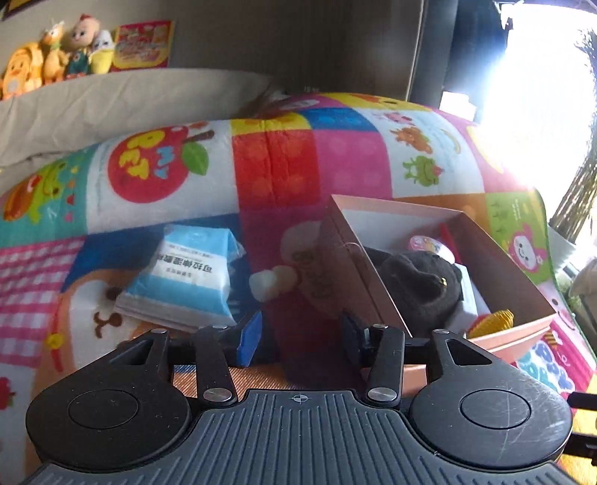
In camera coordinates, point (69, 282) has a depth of 204mm.
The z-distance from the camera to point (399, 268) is 191mm.
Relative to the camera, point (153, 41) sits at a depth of 747mm.
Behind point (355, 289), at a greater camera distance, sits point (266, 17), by 596mm.
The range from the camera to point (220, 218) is 314mm.
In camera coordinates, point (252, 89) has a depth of 792mm.
